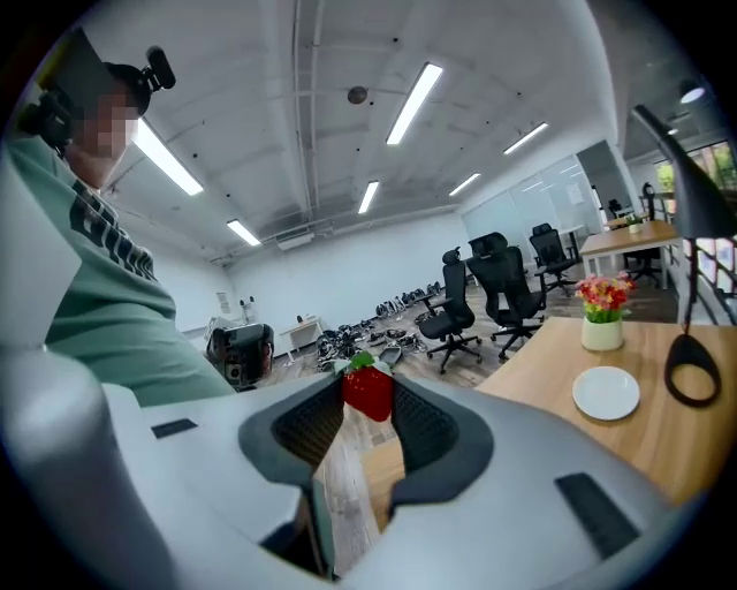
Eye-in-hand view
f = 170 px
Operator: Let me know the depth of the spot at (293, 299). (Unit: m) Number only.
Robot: 4.719
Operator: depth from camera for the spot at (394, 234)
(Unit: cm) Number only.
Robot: 552.5
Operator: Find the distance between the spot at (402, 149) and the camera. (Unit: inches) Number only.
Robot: 127.2
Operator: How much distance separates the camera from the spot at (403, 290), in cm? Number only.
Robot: 541.4
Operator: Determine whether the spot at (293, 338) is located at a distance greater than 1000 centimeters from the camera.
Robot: No.
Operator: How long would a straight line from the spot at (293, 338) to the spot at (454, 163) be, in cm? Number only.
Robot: 712.9
